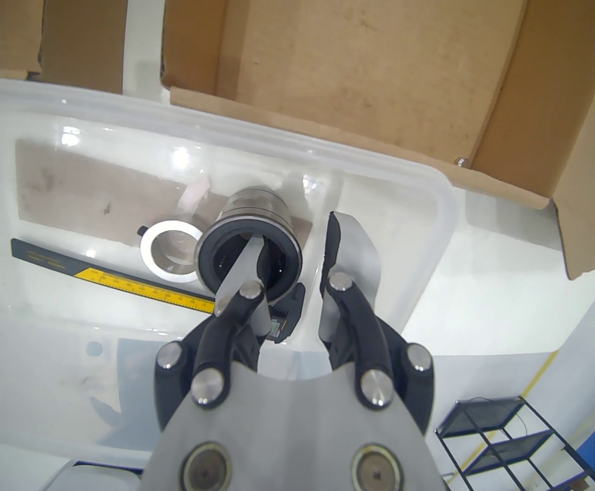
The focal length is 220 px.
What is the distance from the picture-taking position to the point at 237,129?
0.064 metres

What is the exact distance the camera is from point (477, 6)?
133 millimetres

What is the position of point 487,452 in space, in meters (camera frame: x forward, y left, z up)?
(1.333, -1.300, -1.470)

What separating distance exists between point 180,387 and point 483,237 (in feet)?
0.859

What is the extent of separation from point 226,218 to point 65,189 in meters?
0.137

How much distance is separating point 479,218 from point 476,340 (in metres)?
0.169

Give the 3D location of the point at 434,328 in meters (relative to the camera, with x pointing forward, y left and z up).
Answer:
(0.246, -0.155, -0.104)

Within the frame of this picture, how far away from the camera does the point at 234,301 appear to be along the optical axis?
0.085 meters

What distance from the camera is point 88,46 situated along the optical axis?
0.386ft

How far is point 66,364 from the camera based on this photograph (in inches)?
7.31

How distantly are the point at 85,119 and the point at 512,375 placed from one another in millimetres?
2462

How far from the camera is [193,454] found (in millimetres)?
46

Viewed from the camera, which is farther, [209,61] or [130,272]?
[130,272]

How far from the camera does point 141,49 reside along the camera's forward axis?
0.124 metres

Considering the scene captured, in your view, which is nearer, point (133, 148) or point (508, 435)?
point (133, 148)

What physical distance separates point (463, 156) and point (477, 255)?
0.104m

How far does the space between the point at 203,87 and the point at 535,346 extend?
49.4 cm

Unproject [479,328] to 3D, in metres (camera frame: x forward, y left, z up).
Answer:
(0.257, -0.221, -0.112)

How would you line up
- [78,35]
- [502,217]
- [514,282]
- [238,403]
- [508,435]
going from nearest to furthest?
[238,403] → [78,35] → [502,217] → [514,282] → [508,435]

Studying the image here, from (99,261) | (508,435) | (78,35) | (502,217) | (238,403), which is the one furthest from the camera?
(508,435)

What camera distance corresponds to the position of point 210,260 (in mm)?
104

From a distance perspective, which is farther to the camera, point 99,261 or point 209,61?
point 99,261

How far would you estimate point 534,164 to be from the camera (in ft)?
0.430
